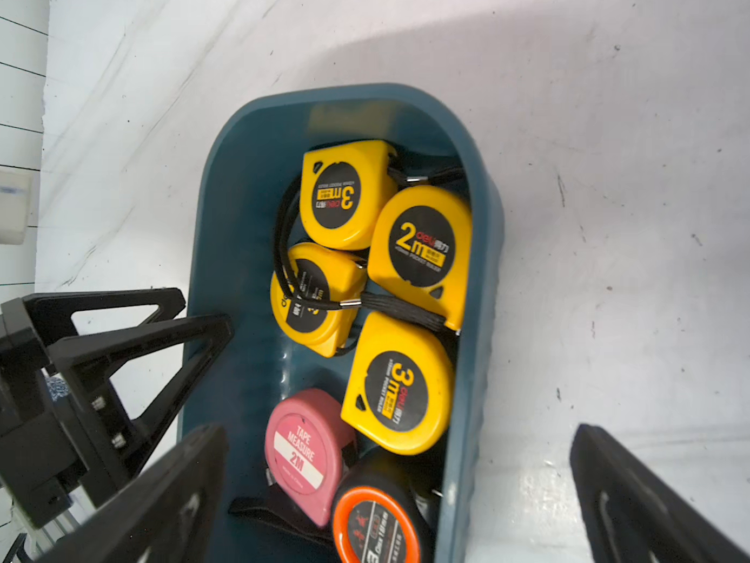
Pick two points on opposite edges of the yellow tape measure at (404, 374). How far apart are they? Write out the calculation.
Physical size ≈ 5.6 cm
Edges: (387, 448), (416, 326)
Apparent size = √((416 − 387)² + (448 − 326)²) = 125 px
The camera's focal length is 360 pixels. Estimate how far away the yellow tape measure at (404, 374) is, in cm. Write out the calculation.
Distance = focal length × physical size / apparent size = 360 × 5.6 / 125 = 16.1 cm
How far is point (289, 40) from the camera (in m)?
0.27
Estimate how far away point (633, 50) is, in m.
0.15
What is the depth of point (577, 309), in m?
0.16
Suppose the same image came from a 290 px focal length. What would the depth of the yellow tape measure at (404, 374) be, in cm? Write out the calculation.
Distance = focal length × physical size / apparent size = 290 × 5.6 / 125 = 13.0 cm
